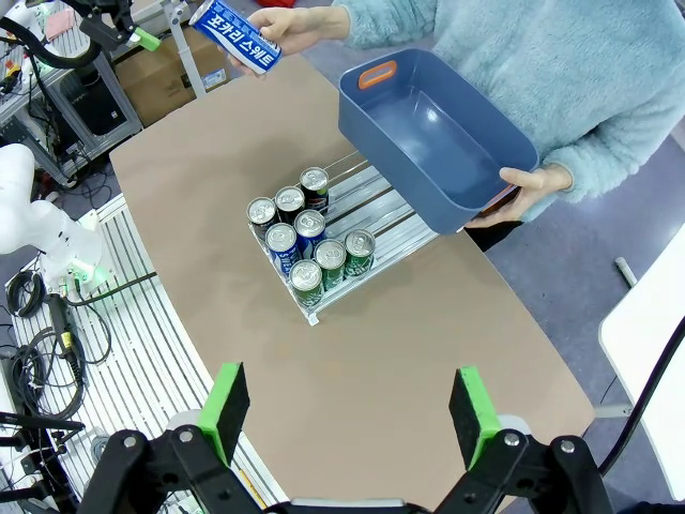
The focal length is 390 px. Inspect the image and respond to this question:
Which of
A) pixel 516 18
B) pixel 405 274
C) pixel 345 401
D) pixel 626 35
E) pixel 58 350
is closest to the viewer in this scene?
pixel 626 35

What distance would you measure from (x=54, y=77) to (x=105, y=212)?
93.5cm

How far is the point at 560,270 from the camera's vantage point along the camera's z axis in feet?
5.652

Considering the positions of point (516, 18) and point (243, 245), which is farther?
point (243, 245)

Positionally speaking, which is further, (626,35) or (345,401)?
(345,401)

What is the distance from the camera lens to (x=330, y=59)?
2.125 meters

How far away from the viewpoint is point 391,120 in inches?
24.30

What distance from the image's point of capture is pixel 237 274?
0.755m

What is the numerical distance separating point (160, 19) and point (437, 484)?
98.07 inches

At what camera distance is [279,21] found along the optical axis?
18.59 inches

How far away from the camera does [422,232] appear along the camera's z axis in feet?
2.569

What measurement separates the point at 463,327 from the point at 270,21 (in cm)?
63.4

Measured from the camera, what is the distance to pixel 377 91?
23.49 inches

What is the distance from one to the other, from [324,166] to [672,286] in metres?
0.968

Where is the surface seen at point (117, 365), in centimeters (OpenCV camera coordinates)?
(-54.8, 24.2, 81.2)

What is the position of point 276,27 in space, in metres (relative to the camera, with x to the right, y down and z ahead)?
(-0.092, -0.341, 0.471)

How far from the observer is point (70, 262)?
0.799 meters

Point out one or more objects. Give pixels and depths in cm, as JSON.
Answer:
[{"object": "dispenser", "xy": [379, 209], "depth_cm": 80.3}]
